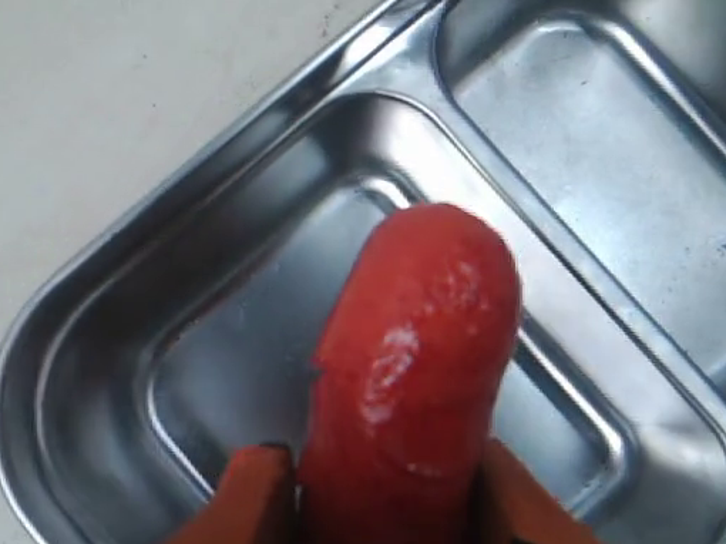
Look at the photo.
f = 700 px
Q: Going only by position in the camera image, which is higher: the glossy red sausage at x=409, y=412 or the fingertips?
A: the glossy red sausage at x=409, y=412
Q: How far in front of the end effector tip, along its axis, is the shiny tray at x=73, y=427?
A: ~4.3 centimeters
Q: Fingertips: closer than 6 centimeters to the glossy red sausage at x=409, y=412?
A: yes
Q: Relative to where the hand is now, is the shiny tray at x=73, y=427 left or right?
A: left
